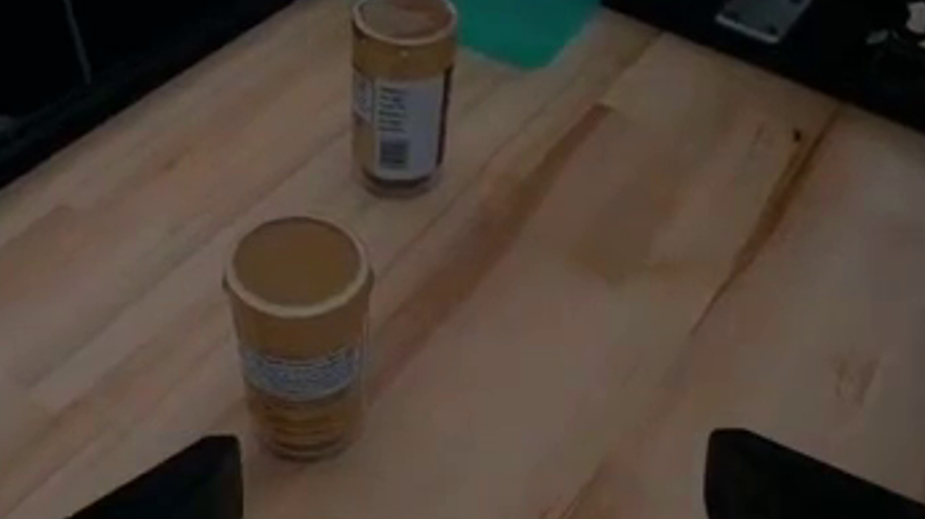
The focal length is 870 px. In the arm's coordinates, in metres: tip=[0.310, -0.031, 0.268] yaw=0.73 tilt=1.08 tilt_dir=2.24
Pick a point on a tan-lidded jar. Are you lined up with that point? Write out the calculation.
Tan-lidded jar: at (402, 17)
Spot straight below the gripper: below the image
Offset right in the image ≈ 0.008 m
Offset up in the image ≈ 0.384 m
Image right, in the arm's axes = (cos(yaw), sin(yaw)) = (cos(0.73), sin(0.73)) = (0.745, 0.667)
Image up, in the arm's axes = (-sin(yaw), cos(yaw)) = (-0.667, 0.745)
Move = offset right × image right + offset up × image up = 0.008 × (0.745, 0.667) + 0.384 × (-0.667, 0.745) = (-0.250, 0.291) m
Goal = tip + move = (0.310, -0.031) + (-0.250, 0.291) = (0.060, 0.260) m
Length of the move = √((-0.250)² + 0.291²) = 0.384 m
Lined up (within 0.02 m)? 0.384 ≥ 0.02, so no
